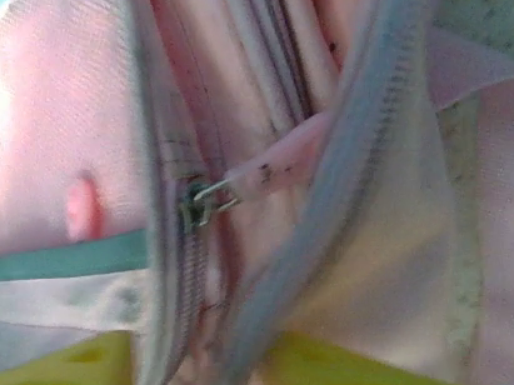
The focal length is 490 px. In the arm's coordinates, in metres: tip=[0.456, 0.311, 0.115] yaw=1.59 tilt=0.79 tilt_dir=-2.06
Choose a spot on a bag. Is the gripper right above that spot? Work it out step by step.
Bag: pixel (174, 78)
Going straight down, the gripper lands at: (386, 252)
Gap right in the image: about -0.034 m
Gap up in the image: about 0.057 m
Image right, in the arm's axes = (cos(yaw), sin(yaw)) = (cos(1.59), sin(1.59)) = (-0.019, 1.000)
Image up, in the arm's axes = (-sin(yaw), cos(yaw)) = (-1.000, -0.019)
Move = gap right * image right + gap up * image up = -0.034 * (-0.019, 1.000) + 0.057 * (-1.000, -0.019) = (-0.056, -0.035) m
Goal = tip + move = (0.456, 0.311) + (-0.056, -0.035) = (0.400, 0.276) m
Length of the move = sqrt((-0.056)^2 + (-0.035)^2) = 0.066 m
Lined up (within 0.02 m)? 0.066 >= 0.02, so no
